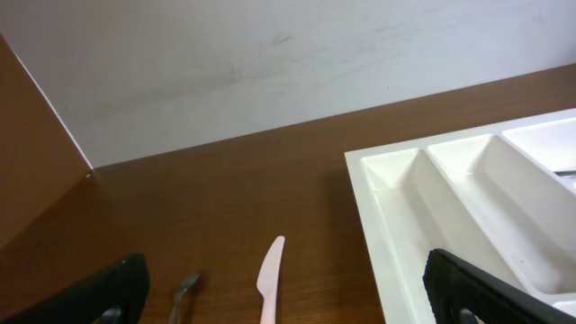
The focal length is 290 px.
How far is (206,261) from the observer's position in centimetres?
34.0

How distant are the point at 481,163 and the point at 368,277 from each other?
20.3cm

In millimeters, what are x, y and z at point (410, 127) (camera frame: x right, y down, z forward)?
(203, -59, 488)

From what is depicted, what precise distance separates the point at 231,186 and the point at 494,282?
42.2cm

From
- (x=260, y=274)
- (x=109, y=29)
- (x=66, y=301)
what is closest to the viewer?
(x=66, y=301)

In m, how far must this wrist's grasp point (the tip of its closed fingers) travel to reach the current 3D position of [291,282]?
0.212

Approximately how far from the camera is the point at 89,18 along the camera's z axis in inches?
20.51

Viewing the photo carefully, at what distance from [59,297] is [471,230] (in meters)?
0.275

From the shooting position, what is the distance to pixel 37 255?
435mm

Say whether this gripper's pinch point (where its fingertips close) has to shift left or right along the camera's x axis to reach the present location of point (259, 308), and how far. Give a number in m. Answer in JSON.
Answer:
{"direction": "left", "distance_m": 0.027}

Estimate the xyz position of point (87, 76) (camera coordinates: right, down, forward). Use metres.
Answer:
(-0.399, -0.170, 0.572)

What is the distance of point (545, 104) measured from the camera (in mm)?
445

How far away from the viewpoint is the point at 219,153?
1.902ft

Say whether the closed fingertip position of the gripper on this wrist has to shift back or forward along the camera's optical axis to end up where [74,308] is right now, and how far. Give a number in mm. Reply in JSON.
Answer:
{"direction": "back", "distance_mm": 31}

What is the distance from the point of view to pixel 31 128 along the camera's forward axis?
56.3 centimetres

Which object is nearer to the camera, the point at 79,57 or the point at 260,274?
the point at 260,274

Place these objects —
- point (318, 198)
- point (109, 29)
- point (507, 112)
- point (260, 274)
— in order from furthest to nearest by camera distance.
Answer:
point (109, 29) > point (507, 112) > point (318, 198) > point (260, 274)

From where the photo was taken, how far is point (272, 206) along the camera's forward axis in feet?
1.308

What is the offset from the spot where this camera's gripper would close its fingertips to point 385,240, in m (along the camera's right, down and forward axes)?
(0.081, 0.031, 0.146)

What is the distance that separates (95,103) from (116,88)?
0.206 ft

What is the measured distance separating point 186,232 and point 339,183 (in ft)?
0.717

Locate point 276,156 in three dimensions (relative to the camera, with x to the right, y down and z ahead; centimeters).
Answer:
(-2.2, -1.2, 51.4)

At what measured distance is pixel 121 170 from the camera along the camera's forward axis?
2.062 feet

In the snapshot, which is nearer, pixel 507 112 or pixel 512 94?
pixel 507 112

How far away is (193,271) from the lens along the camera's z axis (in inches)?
13.05

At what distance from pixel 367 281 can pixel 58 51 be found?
0.669 meters
